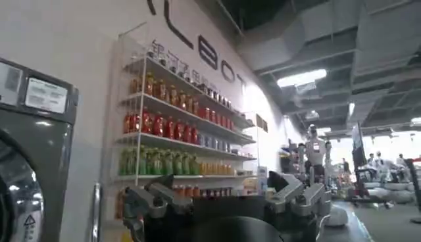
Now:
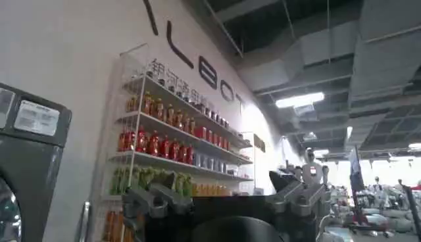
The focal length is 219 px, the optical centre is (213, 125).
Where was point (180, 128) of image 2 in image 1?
[184, 109]
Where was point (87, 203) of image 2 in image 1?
[98, 184]
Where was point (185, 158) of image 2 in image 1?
[189, 138]
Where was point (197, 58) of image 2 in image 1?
[196, 38]
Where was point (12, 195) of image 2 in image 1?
[33, 172]
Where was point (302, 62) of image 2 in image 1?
[304, 38]
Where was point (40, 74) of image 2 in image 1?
[40, 58]
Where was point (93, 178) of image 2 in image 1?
[102, 160]
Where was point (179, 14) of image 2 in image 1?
out of view
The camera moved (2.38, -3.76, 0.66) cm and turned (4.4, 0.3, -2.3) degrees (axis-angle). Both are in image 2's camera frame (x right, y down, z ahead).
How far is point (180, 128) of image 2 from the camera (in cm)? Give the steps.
Same point in image 1: (184, 109)
Lens distortion: small
Without the rotation = (184, 109) rotated by (-4.4, -0.3, 2.3) degrees = (183, 125)
Parallax in x = 183 - 180 = 3 px, too small to triangulate
Estimated depth ≈ 218.5 cm
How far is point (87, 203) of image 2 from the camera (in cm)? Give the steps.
Same point in image 1: (98, 184)
Lens distortion: small
Without the rotation = (98, 184) rotated by (-4.4, -0.3, 2.3) degrees = (91, 198)
Parallax in y = 198 - 203 = -5 px, too small to triangulate
Estimated depth ≈ 152.9 cm
